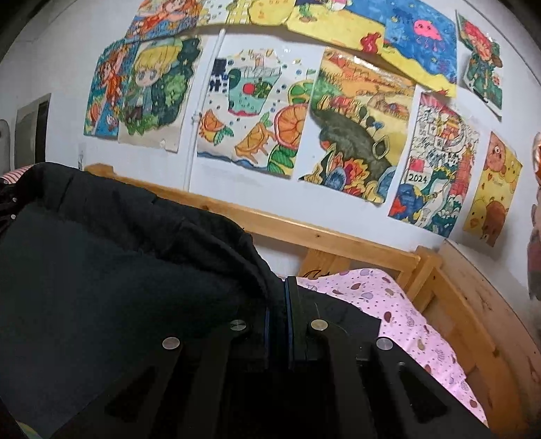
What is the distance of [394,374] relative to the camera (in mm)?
44

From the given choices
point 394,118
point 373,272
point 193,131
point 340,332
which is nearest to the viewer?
point 340,332

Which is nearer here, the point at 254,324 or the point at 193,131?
the point at 254,324

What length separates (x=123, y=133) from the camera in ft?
1.759

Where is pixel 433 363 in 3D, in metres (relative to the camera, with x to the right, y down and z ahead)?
(0.211, 0.185, 0.171)

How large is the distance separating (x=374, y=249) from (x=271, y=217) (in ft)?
0.870

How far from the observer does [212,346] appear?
62 millimetres

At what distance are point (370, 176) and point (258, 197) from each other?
0.962 feet

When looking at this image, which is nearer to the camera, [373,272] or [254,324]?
[254,324]

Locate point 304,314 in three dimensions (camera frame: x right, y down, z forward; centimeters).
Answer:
(1.4, 3.8, 8.1)

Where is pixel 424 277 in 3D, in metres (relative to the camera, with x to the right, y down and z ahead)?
(0.423, 0.156, 0.469)

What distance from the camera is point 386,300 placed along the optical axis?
283 mm

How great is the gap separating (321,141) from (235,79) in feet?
0.889

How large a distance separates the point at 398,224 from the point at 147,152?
0.752m

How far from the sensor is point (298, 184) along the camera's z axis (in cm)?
53.0

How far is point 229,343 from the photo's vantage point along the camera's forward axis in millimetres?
63

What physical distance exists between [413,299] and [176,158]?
791 millimetres

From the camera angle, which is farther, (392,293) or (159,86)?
(159,86)

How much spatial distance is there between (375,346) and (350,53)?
1.924ft

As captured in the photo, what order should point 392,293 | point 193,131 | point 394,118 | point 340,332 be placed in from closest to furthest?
1. point 340,332
2. point 392,293
3. point 394,118
4. point 193,131

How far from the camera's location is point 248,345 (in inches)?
2.61

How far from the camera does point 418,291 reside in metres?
0.487

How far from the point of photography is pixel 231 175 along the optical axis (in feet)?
1.789
